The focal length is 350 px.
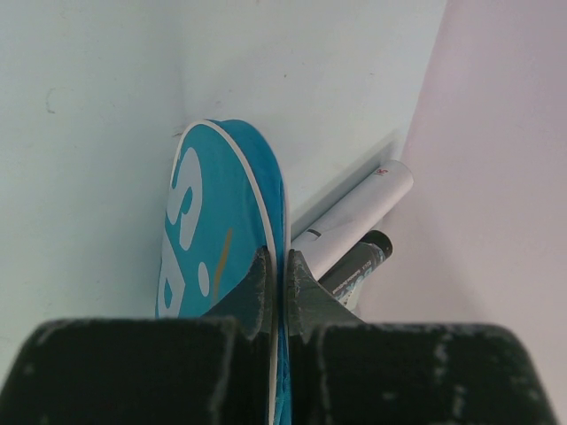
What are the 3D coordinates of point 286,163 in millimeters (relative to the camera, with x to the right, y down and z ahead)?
(0, -63, 417)

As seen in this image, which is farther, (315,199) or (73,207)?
(315,199)

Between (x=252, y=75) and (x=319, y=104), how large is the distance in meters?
0.114

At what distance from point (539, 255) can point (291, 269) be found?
2.043 ft

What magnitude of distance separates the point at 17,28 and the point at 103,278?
7.70 inches

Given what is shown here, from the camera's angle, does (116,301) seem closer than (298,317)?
No

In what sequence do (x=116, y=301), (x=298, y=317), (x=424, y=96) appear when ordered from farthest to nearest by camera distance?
(x=424, y=96), (x=116, y=301), (x=298, y=317)

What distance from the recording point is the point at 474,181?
60.2 cm

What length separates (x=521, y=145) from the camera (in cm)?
53.1

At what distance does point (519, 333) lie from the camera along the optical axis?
647mm

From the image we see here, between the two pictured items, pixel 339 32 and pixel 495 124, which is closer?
pixel 339 32

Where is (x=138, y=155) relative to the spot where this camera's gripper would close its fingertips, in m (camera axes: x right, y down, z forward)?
(-0.115, -0.065, 0.123)

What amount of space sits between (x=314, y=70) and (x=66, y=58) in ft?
0.791

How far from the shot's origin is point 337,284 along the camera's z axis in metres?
0.590

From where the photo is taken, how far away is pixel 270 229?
0.146 meters

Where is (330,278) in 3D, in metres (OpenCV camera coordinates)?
(0.074, 0.107, 0.590)

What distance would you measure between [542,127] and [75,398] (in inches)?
24.93

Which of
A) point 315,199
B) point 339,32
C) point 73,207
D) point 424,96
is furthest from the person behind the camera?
point 424,96

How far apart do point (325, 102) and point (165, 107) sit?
210 mm

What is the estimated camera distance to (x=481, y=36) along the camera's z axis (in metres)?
0.515

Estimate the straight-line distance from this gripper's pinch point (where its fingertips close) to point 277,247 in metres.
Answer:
0.011

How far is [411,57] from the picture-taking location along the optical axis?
0.517 metres

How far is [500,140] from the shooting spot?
0.549 metres

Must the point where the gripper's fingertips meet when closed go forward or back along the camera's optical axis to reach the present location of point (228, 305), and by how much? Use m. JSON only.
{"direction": "back", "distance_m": 0.063}

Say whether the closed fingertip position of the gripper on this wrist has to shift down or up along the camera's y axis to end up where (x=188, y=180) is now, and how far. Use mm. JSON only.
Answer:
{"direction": "up", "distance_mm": 45}

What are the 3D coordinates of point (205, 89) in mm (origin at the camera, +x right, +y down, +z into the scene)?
(-68, -105, 288)

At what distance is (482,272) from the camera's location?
655 mm
